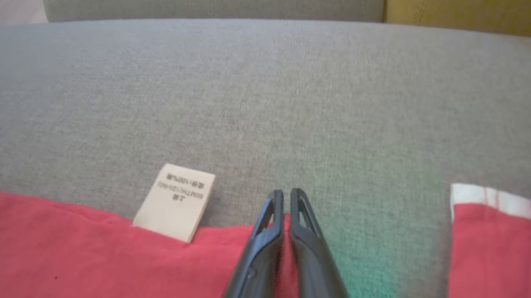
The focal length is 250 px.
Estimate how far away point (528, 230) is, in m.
0.093
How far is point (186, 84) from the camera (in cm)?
16.5
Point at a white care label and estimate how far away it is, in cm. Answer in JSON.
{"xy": [175, 201], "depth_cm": 11.3}
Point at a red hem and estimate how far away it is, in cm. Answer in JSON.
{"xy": [88, 258], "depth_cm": 10.3}
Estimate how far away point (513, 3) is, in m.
0.258
